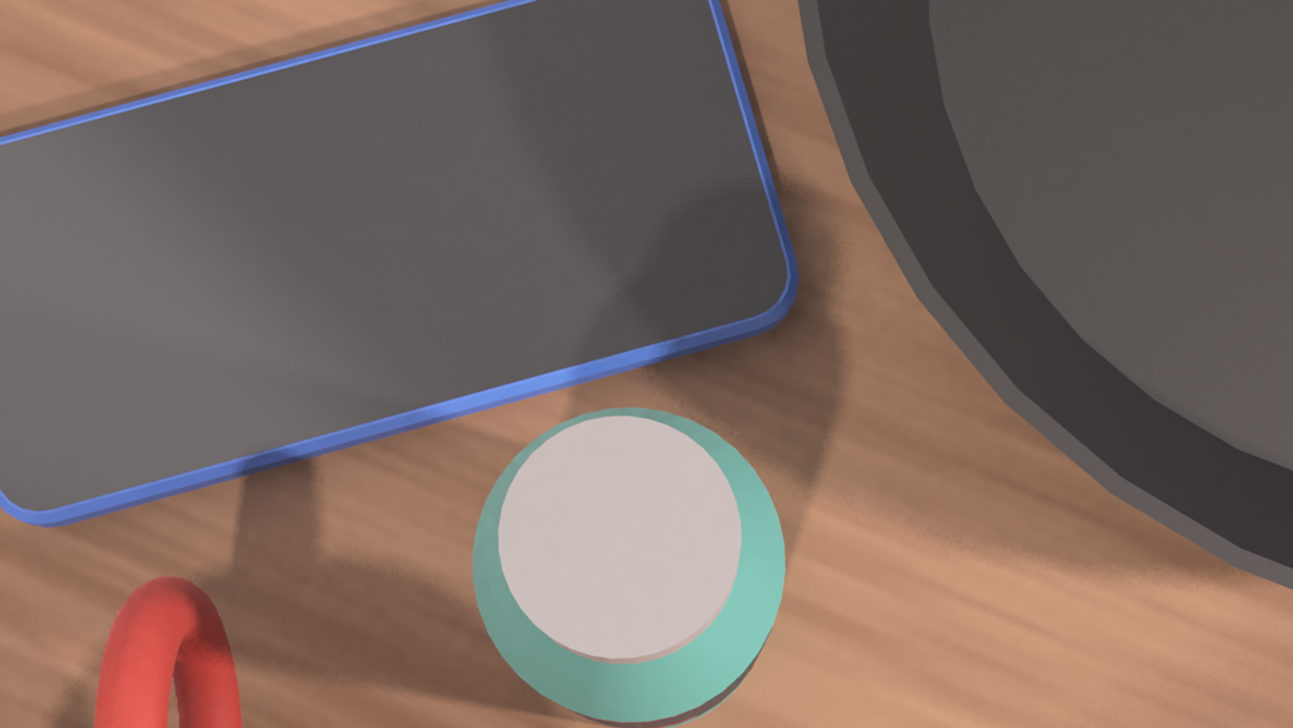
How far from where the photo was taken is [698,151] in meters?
0.366

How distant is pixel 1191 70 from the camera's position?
1.216ft

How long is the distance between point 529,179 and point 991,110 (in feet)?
0.271

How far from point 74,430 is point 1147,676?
188 millimetres

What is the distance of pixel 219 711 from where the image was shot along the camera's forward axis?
1.086ft

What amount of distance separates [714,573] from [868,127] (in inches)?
4.11

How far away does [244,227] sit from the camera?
14.37 inches

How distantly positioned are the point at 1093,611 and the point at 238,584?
14.7 centimetres

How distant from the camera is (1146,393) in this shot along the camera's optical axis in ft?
1.180

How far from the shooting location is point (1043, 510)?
360mm

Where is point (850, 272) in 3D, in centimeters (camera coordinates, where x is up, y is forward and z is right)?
(1.6, 36.9, 3.6)

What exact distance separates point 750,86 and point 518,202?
0.157 feet

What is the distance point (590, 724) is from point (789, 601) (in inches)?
1.57

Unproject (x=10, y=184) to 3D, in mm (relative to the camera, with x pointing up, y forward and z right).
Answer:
(32, 368, -112)

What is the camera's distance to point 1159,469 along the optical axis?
0.328 m

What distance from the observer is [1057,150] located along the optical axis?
14.50 inches

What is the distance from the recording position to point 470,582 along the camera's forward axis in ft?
1.182

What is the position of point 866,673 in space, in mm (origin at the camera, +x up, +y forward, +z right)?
(-53, 356, 38)
